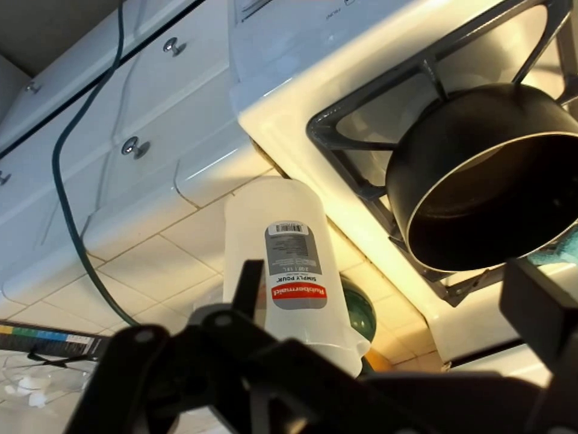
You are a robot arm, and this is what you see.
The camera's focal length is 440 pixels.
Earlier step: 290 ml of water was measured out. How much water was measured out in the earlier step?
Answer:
In the earlier step, 290 ml of water was measured out.
Estimate the distance between the camera and the translucent pitcher at (291, 254). In mm, please.
Answer:
That's 403 millimeters.
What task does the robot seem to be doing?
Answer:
Handling a pitcher near the stove, perhaps to pour
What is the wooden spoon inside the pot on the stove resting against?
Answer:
There is no wooden spoon visible in the pot on the stove.
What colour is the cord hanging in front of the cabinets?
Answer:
Dark green
Measured from the camera, is the pot at (451, 142) farther than point (428, 418)? Answer yes or no.
Answer:
Yes
